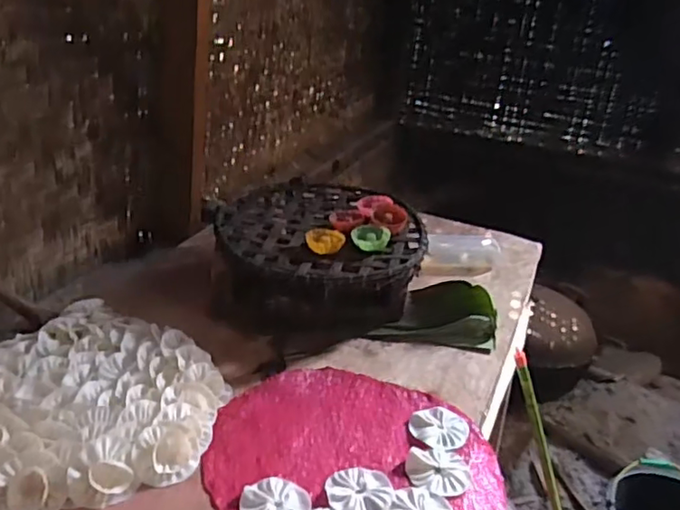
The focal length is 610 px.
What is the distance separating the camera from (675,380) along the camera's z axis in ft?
7.883

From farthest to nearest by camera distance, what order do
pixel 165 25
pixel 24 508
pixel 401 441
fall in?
pixel 165 25 > pixel 401 441 > pixel 24 508

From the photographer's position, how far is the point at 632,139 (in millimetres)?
2262

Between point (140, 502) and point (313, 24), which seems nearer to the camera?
point (140, 502)

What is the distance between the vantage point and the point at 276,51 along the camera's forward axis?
5.352 ft

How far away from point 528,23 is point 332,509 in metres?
2.076

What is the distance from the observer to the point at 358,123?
251.6 cm

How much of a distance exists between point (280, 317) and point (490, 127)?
1736 millimetres

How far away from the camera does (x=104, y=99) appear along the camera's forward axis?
1152 millimetres

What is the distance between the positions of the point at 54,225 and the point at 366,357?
639mm

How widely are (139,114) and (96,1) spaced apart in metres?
0.231

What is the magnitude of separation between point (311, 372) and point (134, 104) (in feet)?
2.228

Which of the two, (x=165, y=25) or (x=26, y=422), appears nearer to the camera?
(x=26, y=422)

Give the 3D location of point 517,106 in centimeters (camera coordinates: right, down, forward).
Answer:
(69.0, -57.8, 238.5)

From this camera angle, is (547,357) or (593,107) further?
(593,107)

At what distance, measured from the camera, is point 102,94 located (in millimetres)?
1144

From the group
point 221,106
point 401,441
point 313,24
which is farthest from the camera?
point 313,24

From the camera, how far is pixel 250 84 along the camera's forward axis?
1581mm

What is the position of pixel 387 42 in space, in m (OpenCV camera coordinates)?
(0.195, -0.872, 2.525)

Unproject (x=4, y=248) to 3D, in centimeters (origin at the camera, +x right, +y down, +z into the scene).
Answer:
(-57.7, -1.2, 105.3)

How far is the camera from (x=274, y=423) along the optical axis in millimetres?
797

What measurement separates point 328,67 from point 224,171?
58.2 centimetres

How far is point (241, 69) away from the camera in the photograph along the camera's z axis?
1.516 metres
